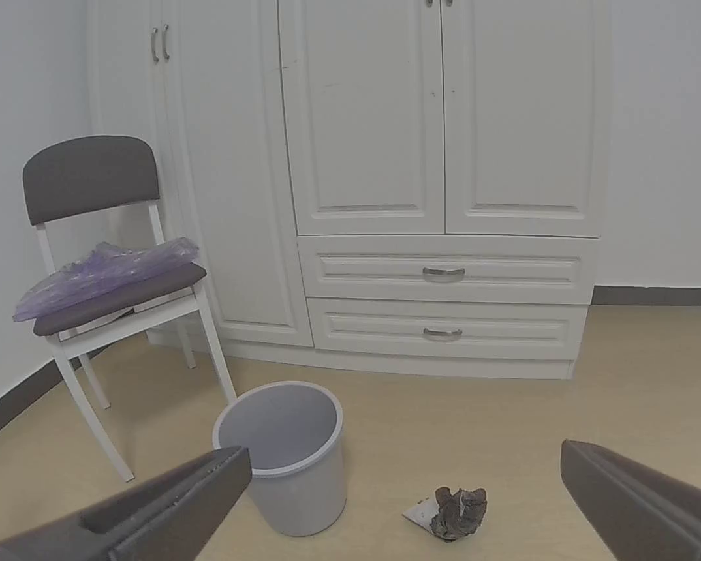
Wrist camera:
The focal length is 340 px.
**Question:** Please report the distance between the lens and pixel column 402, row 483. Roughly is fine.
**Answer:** Approx. 66 centimetres

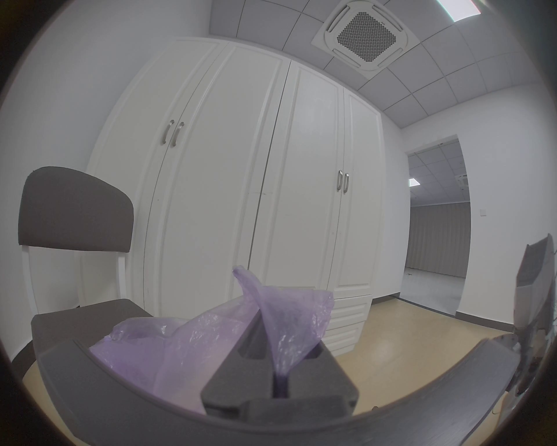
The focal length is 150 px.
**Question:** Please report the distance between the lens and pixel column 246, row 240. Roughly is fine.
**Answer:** Approx. 56 centimetres

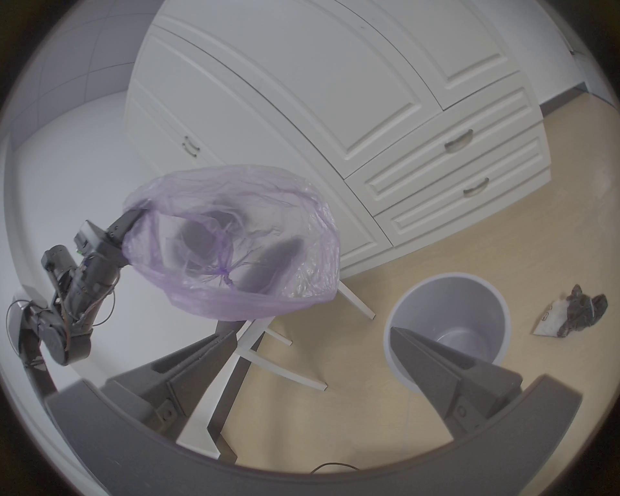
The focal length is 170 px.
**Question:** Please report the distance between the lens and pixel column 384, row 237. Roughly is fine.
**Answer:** Approx. 67 centimetres

